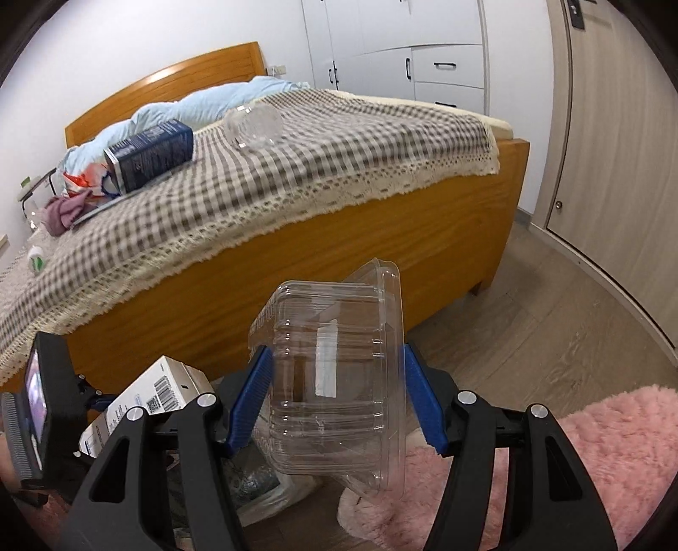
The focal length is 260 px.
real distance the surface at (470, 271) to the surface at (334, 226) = 0.392 m.
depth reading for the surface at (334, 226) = 0.271 m.
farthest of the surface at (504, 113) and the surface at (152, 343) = The surface at (504, 113).
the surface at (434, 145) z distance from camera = 0.272 m.
